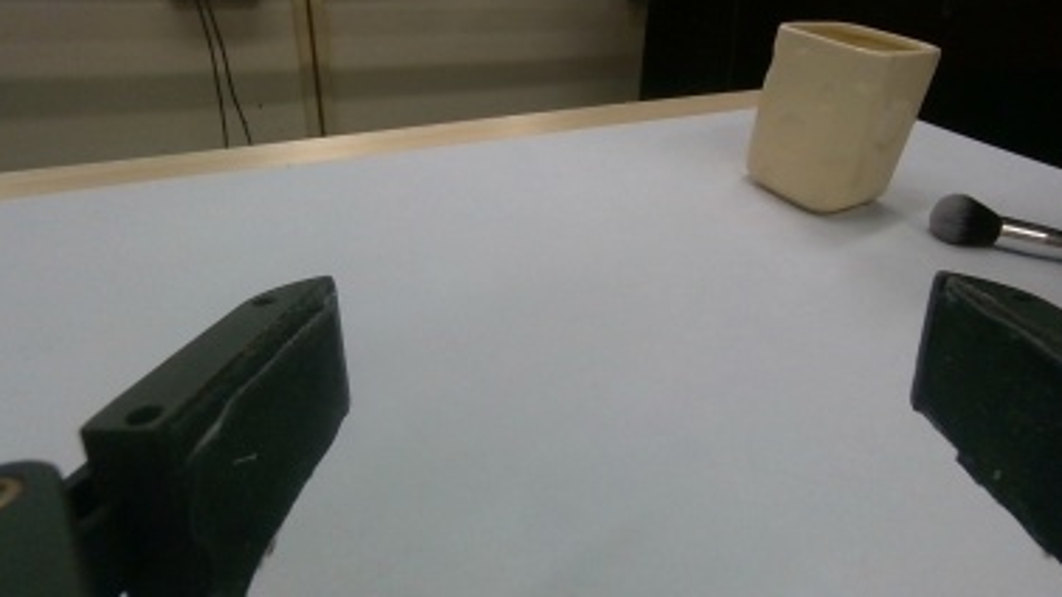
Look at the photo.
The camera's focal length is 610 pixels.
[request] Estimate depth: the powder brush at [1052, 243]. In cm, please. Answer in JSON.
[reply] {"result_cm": 37.5}
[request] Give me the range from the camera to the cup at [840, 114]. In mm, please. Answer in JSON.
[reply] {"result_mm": 368}
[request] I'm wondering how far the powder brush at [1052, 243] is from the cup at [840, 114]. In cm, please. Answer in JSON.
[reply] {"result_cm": 15.6}
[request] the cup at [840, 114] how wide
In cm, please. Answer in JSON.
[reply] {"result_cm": 9.5}
